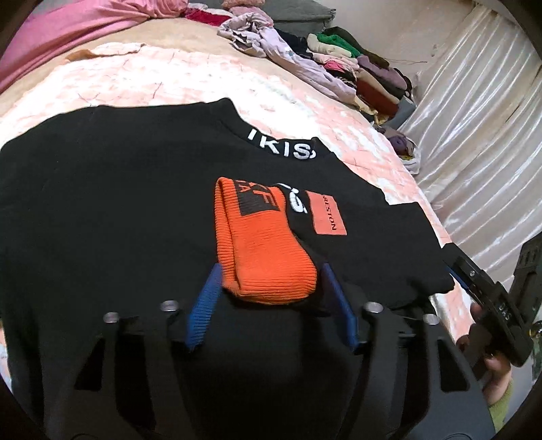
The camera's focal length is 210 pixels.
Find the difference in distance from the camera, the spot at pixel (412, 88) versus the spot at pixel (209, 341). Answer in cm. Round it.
~133 cm
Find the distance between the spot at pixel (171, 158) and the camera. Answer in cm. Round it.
~13 cm
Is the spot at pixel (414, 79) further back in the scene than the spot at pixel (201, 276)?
yes
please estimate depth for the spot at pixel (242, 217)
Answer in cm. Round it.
~12 cm
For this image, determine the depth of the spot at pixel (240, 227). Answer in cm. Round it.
~12 cm
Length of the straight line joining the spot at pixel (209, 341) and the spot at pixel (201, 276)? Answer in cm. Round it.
~3 cm
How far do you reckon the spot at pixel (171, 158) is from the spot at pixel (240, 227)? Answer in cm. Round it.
~7 cm
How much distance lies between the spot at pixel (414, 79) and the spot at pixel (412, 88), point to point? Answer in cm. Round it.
~11 cm
